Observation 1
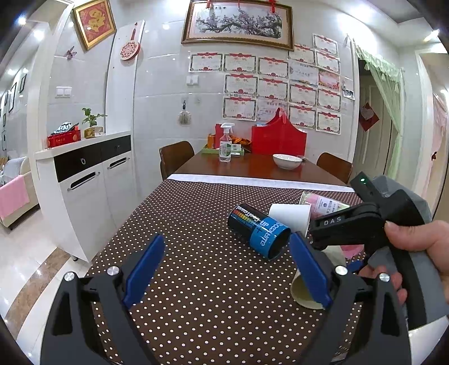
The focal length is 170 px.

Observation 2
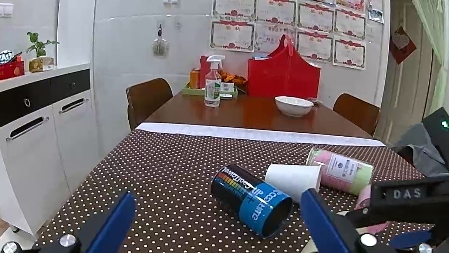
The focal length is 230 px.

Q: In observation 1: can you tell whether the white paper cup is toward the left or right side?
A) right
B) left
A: A
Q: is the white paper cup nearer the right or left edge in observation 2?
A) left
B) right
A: B
